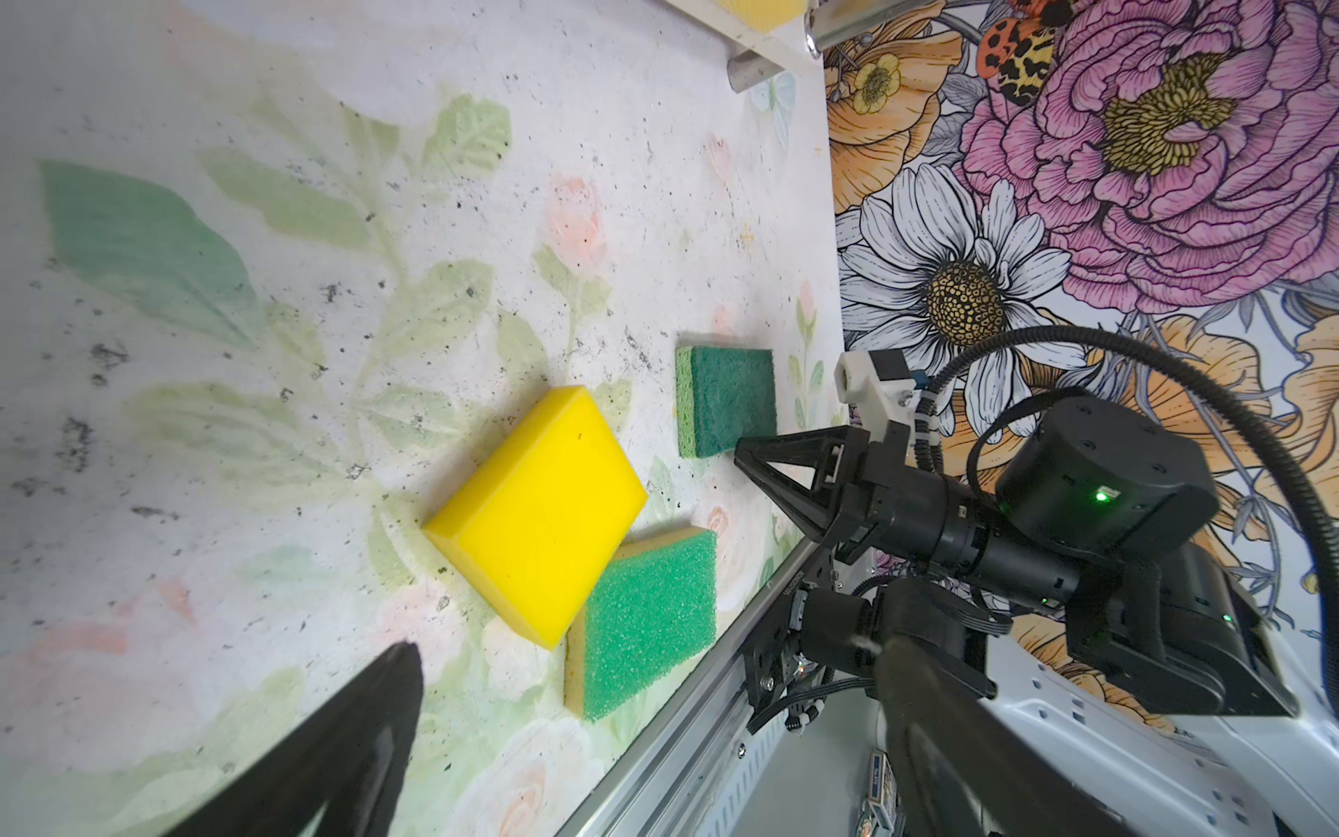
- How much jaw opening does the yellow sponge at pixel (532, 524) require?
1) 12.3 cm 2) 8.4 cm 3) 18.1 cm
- 2
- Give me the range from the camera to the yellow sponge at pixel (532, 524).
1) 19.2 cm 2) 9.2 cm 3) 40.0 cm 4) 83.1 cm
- 1
